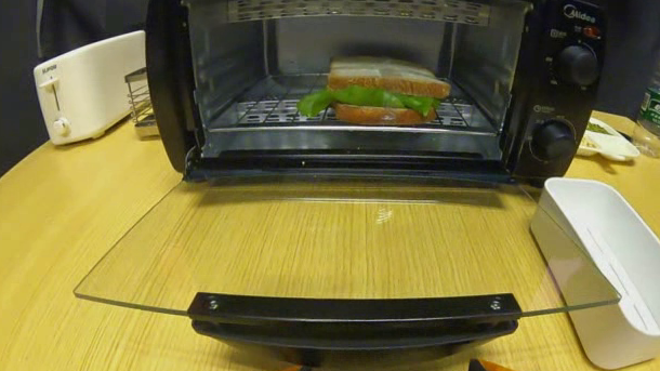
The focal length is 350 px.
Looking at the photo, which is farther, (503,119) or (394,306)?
(503,119)

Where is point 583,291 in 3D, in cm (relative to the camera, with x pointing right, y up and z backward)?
(12.9, -6.0, -13.4)

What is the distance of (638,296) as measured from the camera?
0.133 m

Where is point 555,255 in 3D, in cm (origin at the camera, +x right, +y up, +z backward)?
(13.5, -4.6, -17.2)

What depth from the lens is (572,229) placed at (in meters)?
0.154

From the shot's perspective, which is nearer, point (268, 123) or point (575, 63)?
point (575, 63)

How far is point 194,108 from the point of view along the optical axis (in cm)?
25.0

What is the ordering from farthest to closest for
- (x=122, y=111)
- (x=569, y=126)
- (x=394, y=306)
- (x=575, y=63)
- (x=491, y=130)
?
1. (x=122, y=111)
2. (x=491, y=130)
3. (x=569, y=126)
4. (x=575, y=63)
5. (x=394, y=306)

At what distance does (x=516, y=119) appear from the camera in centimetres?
21.7

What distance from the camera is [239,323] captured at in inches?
4.87

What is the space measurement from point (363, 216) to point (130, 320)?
0.566 ft

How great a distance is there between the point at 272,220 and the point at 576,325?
0.208 meters

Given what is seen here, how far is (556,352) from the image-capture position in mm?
127

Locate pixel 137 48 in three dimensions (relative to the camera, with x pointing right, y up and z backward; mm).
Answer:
(-335, 268, -475)

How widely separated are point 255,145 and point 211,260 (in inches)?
4.28

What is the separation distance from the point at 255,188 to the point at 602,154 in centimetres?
36.5

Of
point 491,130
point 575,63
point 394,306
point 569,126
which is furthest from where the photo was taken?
point 491,130

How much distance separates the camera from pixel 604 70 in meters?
0.523

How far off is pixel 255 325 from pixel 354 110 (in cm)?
19.7

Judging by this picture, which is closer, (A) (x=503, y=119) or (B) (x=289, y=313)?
(B) (x=289, y=313)

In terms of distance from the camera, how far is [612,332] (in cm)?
10.1

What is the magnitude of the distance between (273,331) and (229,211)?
0.493 feet

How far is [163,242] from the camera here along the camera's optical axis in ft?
0.736
